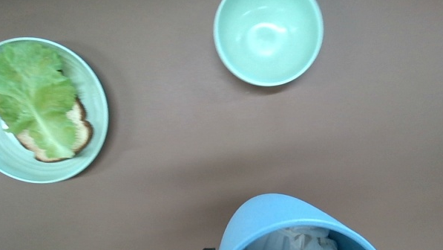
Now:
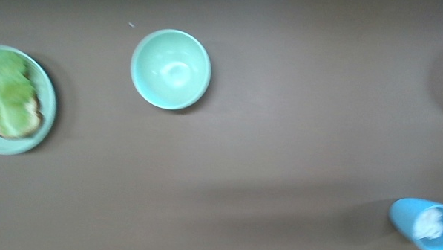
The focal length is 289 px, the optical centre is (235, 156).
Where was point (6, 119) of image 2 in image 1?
[48, 135]
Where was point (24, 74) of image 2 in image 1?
[59, 70]
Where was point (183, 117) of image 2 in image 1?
[278, 96]
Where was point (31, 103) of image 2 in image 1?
[74, 109]
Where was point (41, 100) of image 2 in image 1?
[86, 104]
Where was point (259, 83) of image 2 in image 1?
[372, 36]
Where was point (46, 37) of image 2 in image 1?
[77, 16]
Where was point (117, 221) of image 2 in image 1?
[209, 243]
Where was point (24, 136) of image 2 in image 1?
[71, 155]
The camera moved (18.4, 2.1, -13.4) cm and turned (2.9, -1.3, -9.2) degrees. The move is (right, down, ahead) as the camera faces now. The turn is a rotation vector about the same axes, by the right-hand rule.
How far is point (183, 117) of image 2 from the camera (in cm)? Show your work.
In image 1: (278, 96)
Lens distortion: small
With the camera's turn undone = (278, 96) rotated by (-2.9, 1.3, 9.2) degrees = (292, 119)
Parallax in x = 292 − 183 = 109 px
Pixels from centre = 292 − 235 = 57 px
Depth = (focal length × move right − pixels from centre × move ahead) / parallax = (289 × 18.4 − 57 × (-13.4)) / 109 = (5317.6 − (-763.8)) / 109 = 6081.4 / 109 = 55.8 cm
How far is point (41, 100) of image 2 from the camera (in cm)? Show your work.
In image 1: (86, 104)
Lens distortion: small
With the camera's turn undone = (86, 104) rotated by (-2.9, 1.3, 9.2) degrees = (104, 97)
Parallax in x = 104 − 41 = 63 px
Pixels from centre = 104 − 235 = -131 px
Depth = (focal length × move right − pixels from centre × move ahead) / parallax = (289 × 18.4 − (-131) × (-13.4)) / 63 = (5317.6 − 1755.4) / 63 = 3562.2 / 63 = 56.5 cm
